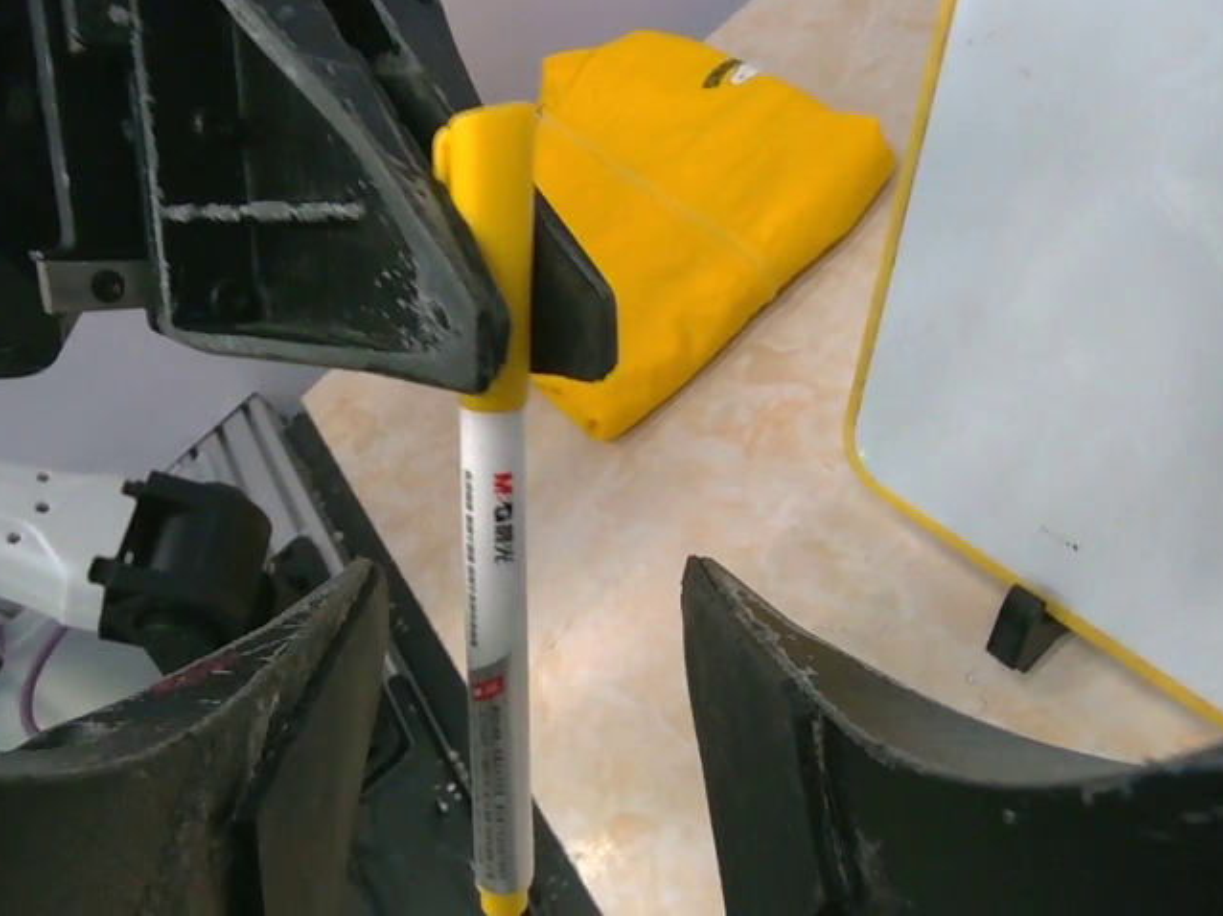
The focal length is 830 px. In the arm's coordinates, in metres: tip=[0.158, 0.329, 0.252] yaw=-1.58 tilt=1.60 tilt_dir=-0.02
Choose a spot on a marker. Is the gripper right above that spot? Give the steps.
Marker: at (487, 138)
Spot straight below the gripper: (837, 897)
Error right in the picture ≈ 0.028 m (as if seen from straight overhead; perspective puts the point's pixel left of the landing spot)
Error up in the picture ≈ 0.019 m
Picture right, in the arm's axes = (cos(yaw), sin(yaw)) = (cos(-1.58), sin(-1.58)) = (-0.009, -1.000)
Picture up, in the arm's axes = (-sin(yaw), cos(yaw)) = (1.000, -0.009)
Move = error right × picture right + error up × picture up = 0.028 × (-0.009, -1.000) + 0.019 × (1.000, -0.009) = (0.019, -0.028) m
Target = tip + move = (0.158, 0.329) + (0.019, -0.028) = (0.177, 0.301) m
Length of the move = √(0.019² + (-0.028)²) = 0.034 m
Lined up (within 0.02 m)? 0.034 ≥ 0.02, so no
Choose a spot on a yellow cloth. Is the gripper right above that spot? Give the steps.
Yellow cloth: at (708, 177)
Spot straight below the gripper: (837, 897)
Error right in the picture ≈ 0.023 m (as if seen from straight overhead; perspective puts the point's pixel left of the landing spot)
Error up in the picture ≈ 0.389 m
Picture right, in the arm's axes = (cos(yaw), sin(yaw)) = (cos(-1.58), sin(-1.58)) = (-0.009, -1.000)
Picture up, in the arm's axes = (-sin(yaw), cos(yaw)) = (1.000, -0.009)
Move = error right × picture right + error up × picture up = 0.023 × (-0.009, -1.000) + 0.389 × (1.000, -0.009) = (0.389, -0.027) m
Target = tip + move = (0.158, 0.329) + (0.389, -0.027) = (0.547, 0.302) m
Length of the move = √(0.389² + (-0.027)²) = 0.390 m
Lined up (within 0.02 m)? 0.390 ≥ 0.02, so no
